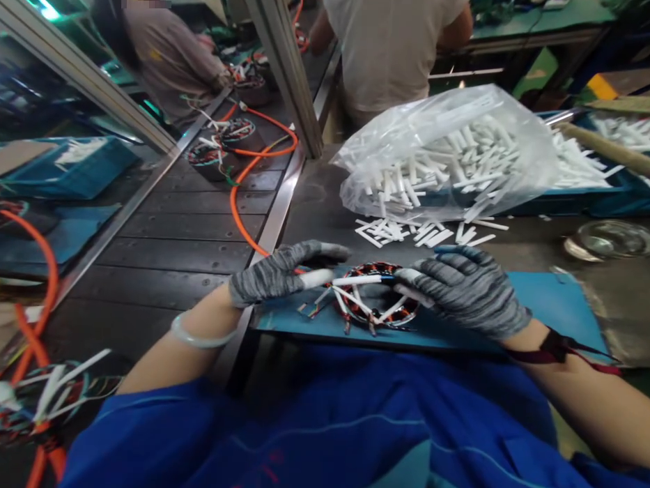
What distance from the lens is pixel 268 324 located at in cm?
38.7

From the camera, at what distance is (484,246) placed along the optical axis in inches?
15.78

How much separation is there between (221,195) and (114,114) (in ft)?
1.514

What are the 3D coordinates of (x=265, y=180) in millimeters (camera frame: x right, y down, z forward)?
(-172, -245, 642)

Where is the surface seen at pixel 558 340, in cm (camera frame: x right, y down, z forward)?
(23.0, 12.7, 20.7)

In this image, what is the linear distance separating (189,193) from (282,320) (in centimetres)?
59.3

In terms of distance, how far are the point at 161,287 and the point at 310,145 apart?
0.591m

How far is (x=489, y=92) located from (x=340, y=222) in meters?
0.335

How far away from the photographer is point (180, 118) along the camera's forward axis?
1.322 m

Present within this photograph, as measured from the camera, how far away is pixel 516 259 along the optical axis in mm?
382

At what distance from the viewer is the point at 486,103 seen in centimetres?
25.1

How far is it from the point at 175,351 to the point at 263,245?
0.975ft

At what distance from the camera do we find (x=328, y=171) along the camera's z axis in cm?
60.3

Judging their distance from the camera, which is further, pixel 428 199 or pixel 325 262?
pixel 428 199

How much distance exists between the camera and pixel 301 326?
0.377 meters

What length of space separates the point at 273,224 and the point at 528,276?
1.723 feet

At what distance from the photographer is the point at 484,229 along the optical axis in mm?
428

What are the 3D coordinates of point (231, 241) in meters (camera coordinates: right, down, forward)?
(-0.226, -0.009, 0.534)

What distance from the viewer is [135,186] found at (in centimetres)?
76.4
